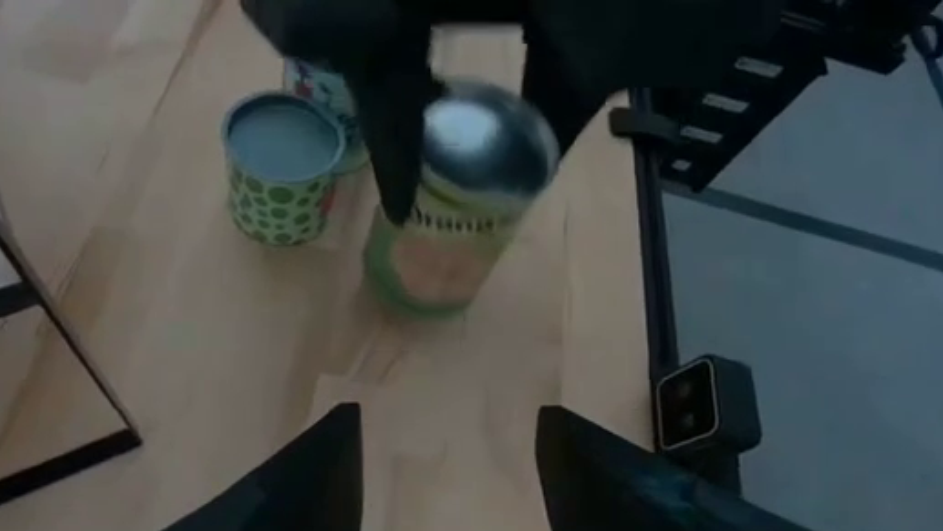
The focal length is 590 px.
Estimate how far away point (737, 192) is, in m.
1.740
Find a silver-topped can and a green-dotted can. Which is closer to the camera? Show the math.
Silver-topped can: pixel (493, 146), depth ≈ 22.8 cm
Green-dotted can: pixel (281, 130), depth ≈ 31.9 cm
Compare the depths: 22.8 < 31.9
Closer to the camera: silver-topped can
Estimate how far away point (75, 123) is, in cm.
35.6
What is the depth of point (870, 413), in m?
1.468
